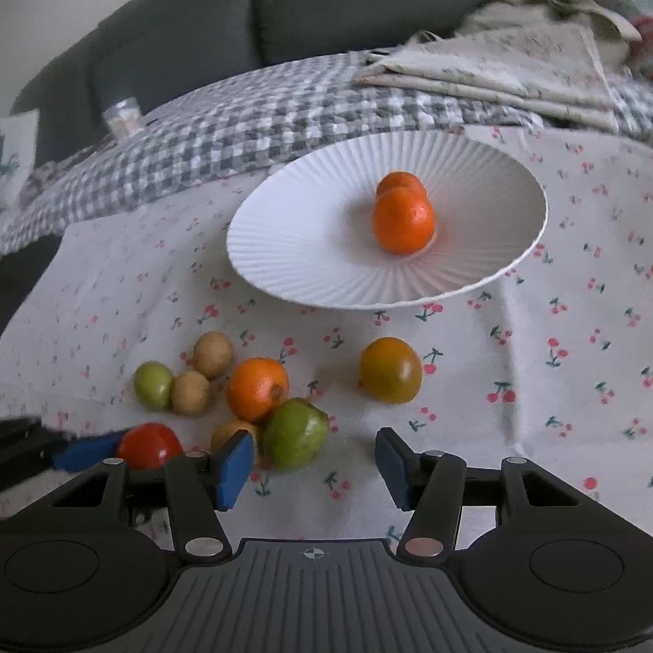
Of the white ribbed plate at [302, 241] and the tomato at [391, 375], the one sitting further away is the white ribbed plate.
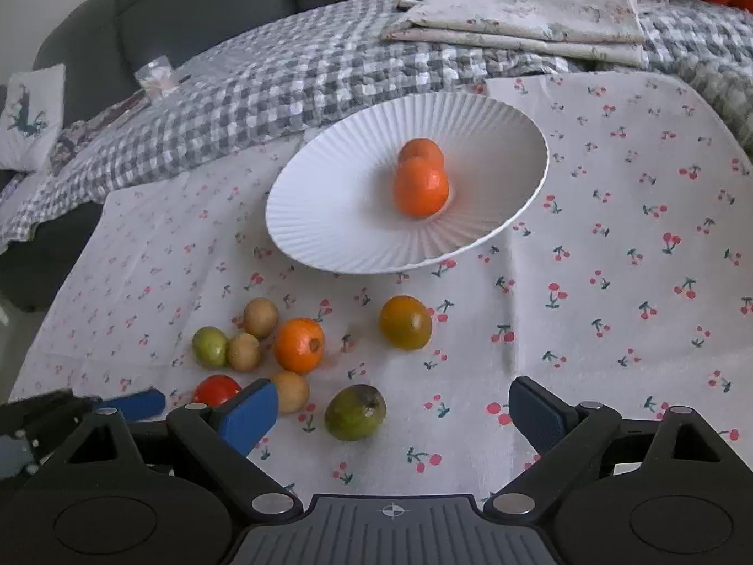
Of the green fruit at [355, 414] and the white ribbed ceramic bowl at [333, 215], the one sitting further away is the white ribbed ceramic bowl.
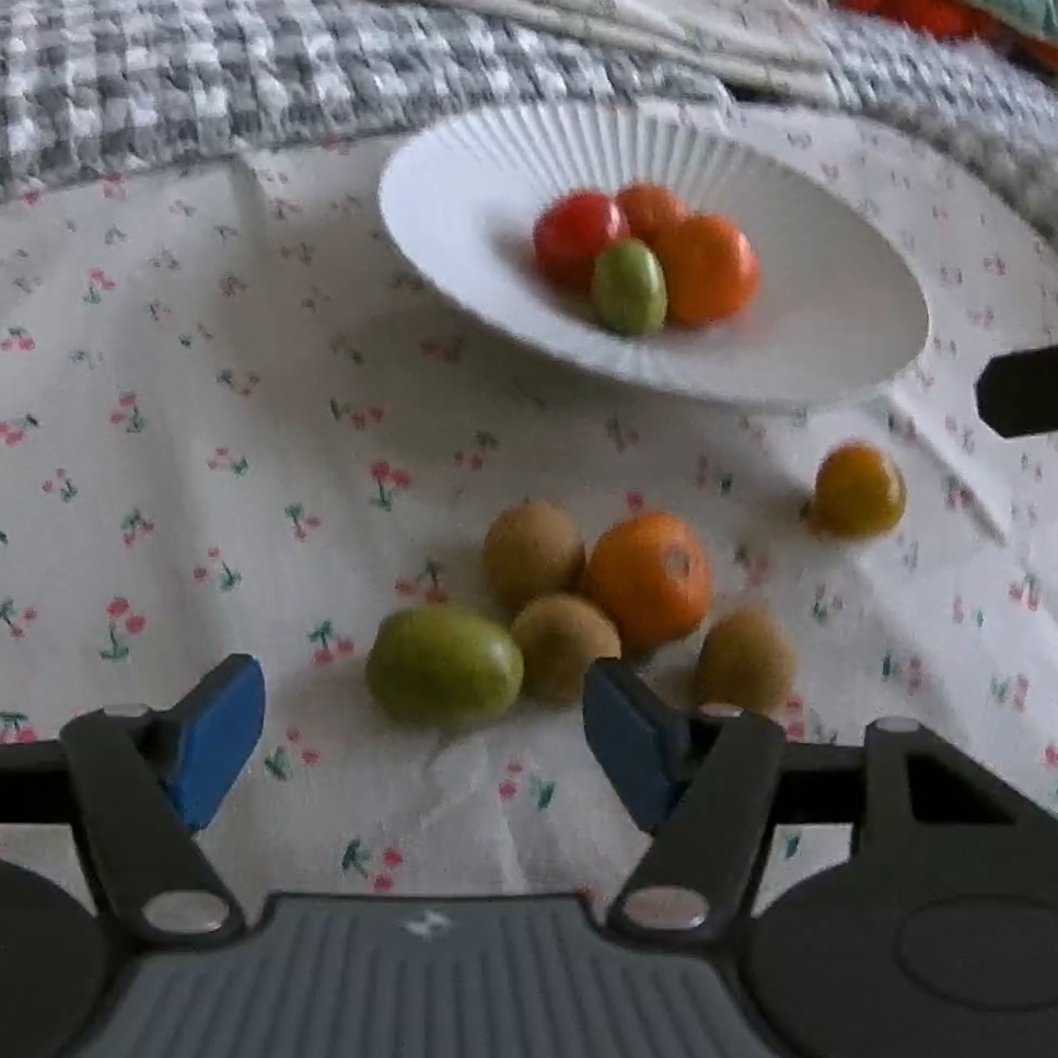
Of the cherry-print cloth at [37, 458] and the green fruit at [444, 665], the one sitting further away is the cherry-print cloth.
